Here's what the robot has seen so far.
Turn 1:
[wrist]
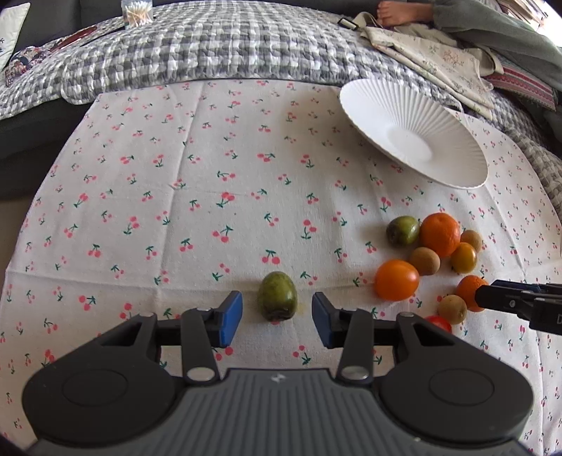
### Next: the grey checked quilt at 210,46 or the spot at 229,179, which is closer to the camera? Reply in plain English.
The spot at 229,179 is closer to the camera.

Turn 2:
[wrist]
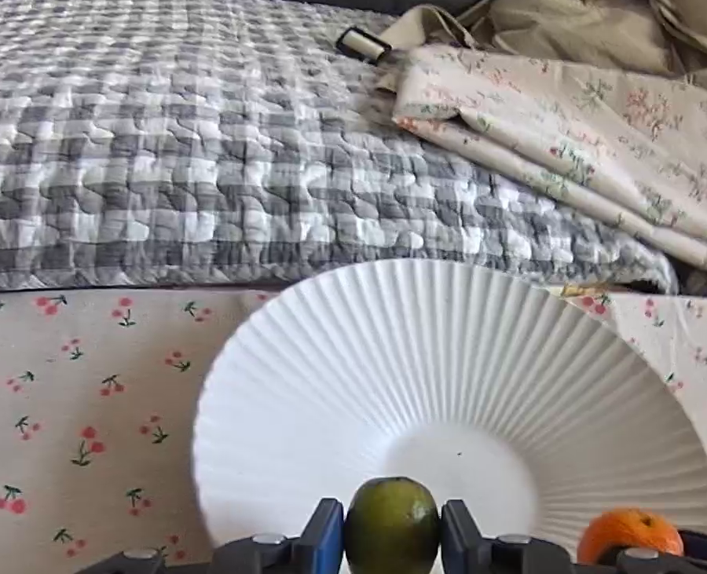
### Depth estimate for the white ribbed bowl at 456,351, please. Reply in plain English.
Roughly 273 millimeters.

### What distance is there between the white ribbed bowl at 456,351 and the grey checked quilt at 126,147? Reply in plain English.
approx 214 millimeters

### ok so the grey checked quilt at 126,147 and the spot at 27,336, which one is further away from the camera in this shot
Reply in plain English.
That would be the grey checked quilt at 126,147.

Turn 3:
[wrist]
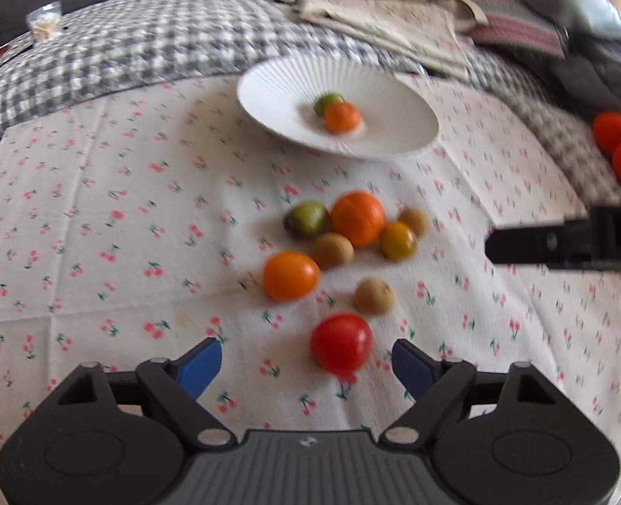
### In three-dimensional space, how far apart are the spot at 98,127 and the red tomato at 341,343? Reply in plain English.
~356 millimeters

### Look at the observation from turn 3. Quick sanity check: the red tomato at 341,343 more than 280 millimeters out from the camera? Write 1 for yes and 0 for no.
0

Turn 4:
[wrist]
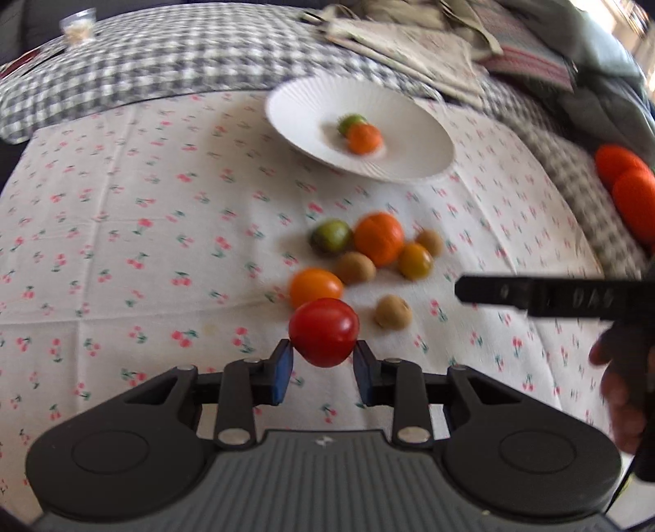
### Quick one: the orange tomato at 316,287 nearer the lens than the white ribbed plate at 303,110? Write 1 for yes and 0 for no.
1

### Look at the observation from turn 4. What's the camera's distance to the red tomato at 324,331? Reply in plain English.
Approximately 139 millimeters.

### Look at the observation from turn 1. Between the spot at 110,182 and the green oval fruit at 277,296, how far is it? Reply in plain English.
Somewhere around 206 millimeters.

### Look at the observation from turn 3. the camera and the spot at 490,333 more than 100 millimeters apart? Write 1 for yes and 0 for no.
1

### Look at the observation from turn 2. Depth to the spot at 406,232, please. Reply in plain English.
329 millimeters, roughly.

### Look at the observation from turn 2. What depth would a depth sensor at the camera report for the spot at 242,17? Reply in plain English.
Around 599 millimeters.

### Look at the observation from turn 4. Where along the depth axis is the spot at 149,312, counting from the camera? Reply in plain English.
195 millimeters, roughly.

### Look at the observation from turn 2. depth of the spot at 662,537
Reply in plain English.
Roughly 147 millimeters.

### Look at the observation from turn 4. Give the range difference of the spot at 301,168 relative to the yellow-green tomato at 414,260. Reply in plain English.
About 56 millimeters.

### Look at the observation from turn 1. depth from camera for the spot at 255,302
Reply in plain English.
It's about 186 millimeters away.

